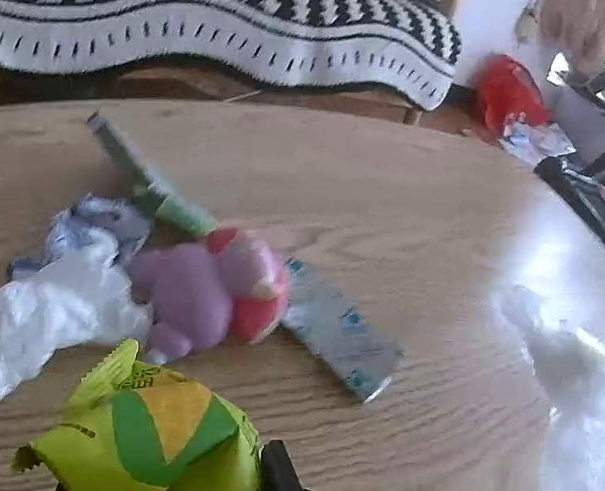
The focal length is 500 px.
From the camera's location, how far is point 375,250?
351 millimetres

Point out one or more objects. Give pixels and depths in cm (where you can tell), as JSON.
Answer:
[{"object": "silver packet", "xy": [341, 326], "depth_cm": 27.9}, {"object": "striped sofa", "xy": [76, 4], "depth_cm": 70.5}, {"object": "crumpled white bag", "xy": [11, 326], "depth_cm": 17.3}, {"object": "yellow-green snack wrapper", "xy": [172, 479], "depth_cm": 9.5}, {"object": "green tube", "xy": [156, 181]}]

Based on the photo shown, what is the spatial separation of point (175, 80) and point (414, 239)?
2.142ft

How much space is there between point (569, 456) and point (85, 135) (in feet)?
1.368

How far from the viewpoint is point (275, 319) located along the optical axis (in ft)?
0.770

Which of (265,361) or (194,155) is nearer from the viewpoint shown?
(265,361)

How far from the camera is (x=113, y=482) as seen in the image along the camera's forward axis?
8.6 cm

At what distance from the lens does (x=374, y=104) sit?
108.6 cm

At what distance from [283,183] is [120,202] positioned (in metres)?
0.152

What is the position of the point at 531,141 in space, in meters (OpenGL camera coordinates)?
(1.128, 0.532, -2.200)

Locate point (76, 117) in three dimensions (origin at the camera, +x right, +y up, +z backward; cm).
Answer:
(-17.8, 11.2, -37.1)

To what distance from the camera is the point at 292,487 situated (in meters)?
0.095

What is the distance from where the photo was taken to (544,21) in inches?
83.39

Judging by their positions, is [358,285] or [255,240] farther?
[358,285]

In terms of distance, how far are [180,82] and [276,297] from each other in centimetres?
75.0

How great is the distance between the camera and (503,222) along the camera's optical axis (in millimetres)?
466

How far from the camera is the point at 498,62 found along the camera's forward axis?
2154 millimetres

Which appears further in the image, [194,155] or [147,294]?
[194,155]
